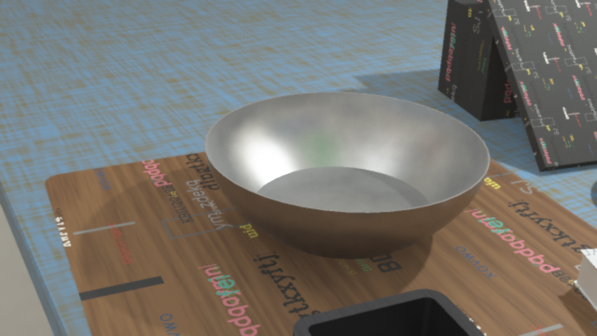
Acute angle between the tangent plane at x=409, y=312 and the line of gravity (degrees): 0 deg
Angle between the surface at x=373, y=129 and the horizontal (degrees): 58 deg
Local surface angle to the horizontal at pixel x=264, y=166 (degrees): 46 deg
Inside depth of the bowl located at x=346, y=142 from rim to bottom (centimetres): 5.5 cm
